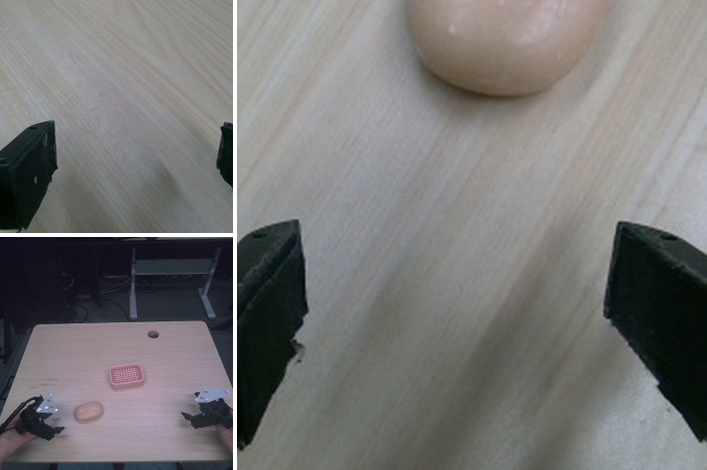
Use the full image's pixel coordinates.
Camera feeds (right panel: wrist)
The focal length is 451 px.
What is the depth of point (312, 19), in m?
0.152
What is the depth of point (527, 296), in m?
0.127
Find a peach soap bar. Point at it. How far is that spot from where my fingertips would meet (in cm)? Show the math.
Where the fingertips would meet: pixel (455, 251), depth ≈ 11.4 cm
Peach soap bar: pixel (508, 25), depth ≈ 11.5 cm
Ahead = object depth − fingertip depth = 11.5 − 11.4 = 0.1 cm
Right of the fingertips ≈ 1.4 cm
Down from the fingertips ≈ -5.8 cm
Distance = √(ahead² + right² + down²) = √(0.1² + 1.4² + (-5.8)²) = 6.0 cm
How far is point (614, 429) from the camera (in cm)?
11.8
